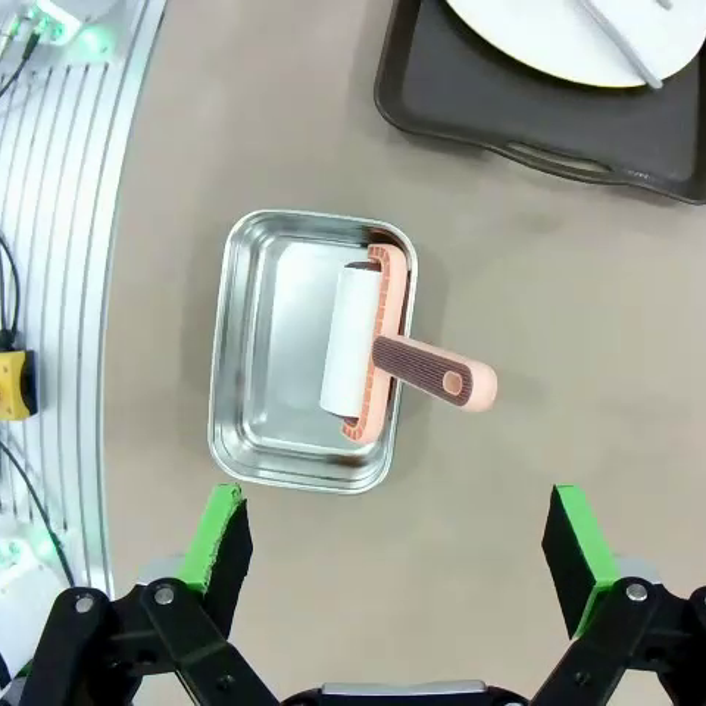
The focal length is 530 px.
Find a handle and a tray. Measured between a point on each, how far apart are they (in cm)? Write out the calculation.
Handle: at (449, 375), depth ≈ 25.7 cm
Tray: at (446, 84), depth ≈ 37.0 cm
Difference across the image ≈ 22.0 cm
Depth difference = 37.0 − 25.7 = 11.3 cm
Total distance = √(difference across the image² + depth difference²) = √(22.0² + 11.3²) = 24.7 cm
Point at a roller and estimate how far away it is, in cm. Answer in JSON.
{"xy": [368, 352], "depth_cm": 34.7}
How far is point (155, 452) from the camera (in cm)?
40.4
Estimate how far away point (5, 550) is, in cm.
53.2
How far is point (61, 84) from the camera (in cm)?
49.0
